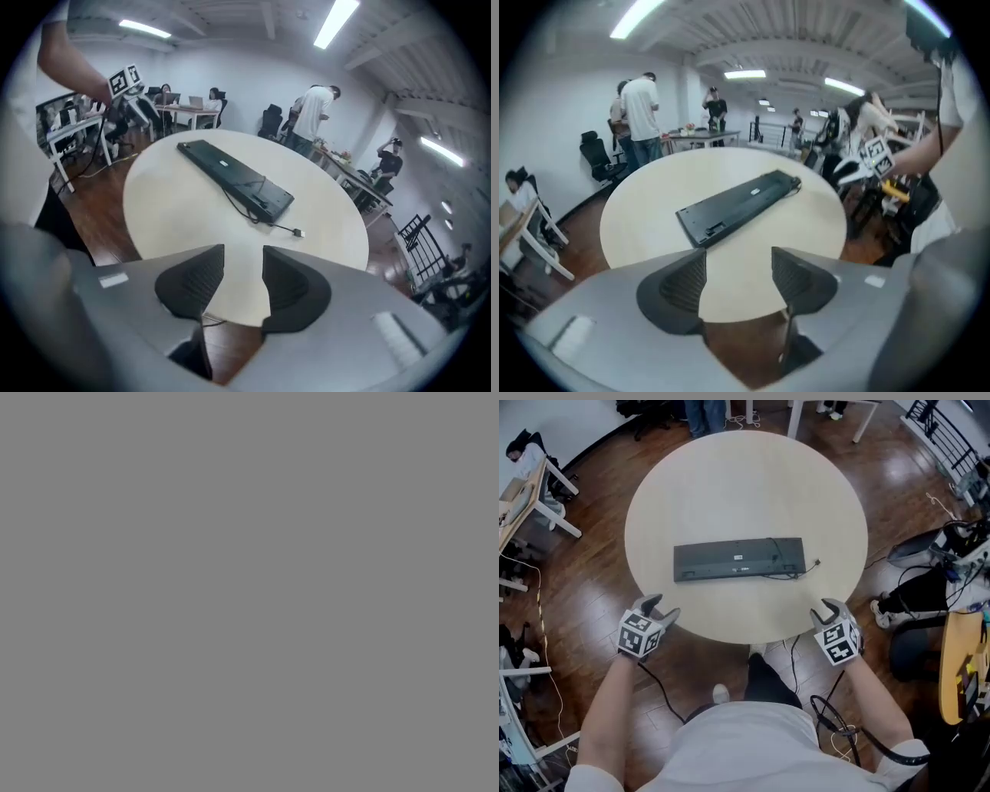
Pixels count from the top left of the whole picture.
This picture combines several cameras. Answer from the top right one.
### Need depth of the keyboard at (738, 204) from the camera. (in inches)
The distance between the lens and the keyboard at (738, 204) is 11.2 inches.

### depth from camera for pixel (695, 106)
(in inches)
Pixel (695, 106) sits 103.9 inches from the camera.

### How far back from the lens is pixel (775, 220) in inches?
From where the picture was taken, pixel (775, 220) is about 10.9 inches away.

